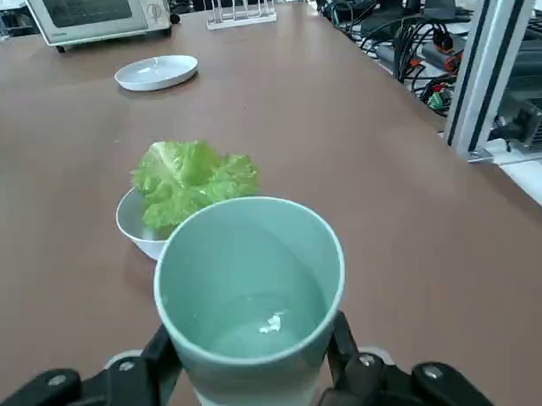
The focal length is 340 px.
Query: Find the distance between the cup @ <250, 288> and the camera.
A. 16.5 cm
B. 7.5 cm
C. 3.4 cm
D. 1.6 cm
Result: A
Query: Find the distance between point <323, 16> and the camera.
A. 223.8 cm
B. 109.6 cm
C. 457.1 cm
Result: B
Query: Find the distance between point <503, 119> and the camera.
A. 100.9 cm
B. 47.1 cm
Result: B
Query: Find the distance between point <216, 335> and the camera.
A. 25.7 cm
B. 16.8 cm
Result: B
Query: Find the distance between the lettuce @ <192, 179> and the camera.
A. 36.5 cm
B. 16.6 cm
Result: A
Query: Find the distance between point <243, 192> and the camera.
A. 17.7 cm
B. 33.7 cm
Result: B
